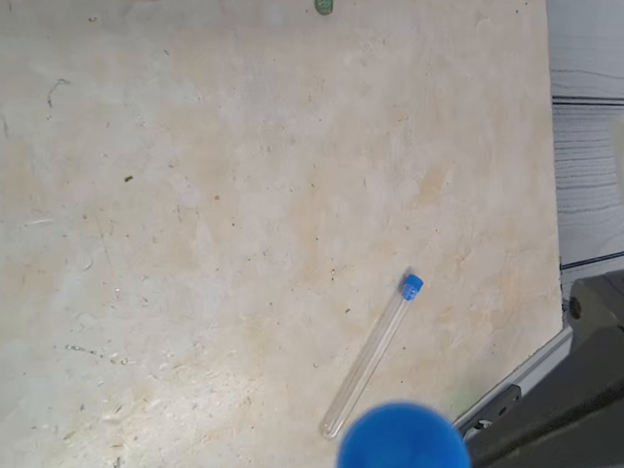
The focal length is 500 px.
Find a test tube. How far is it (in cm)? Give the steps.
Location: (387, 325)
Edge pixels: (325, 437), (415, 275)
Apparent size = √((415 − 325)² + (437 − 275)²) = 185 px
Real size ≈ 16.0 cm
Depth = focal length × real size / apparent size = 500 × 16.0 / 185 = 43.2 cm
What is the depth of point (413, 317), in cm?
49.3
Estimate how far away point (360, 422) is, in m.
0.068
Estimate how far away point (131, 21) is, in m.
0.292
